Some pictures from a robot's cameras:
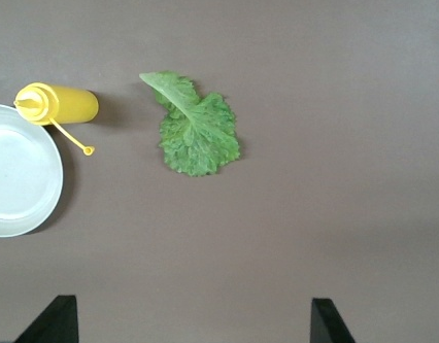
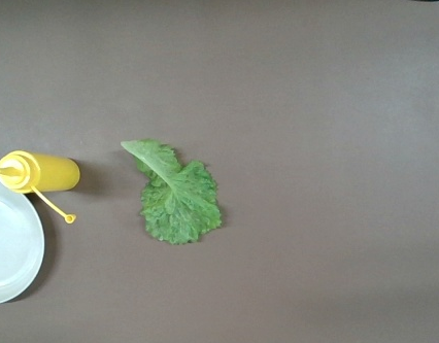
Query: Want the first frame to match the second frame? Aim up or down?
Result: Up.
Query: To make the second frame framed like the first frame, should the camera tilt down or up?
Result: Down.
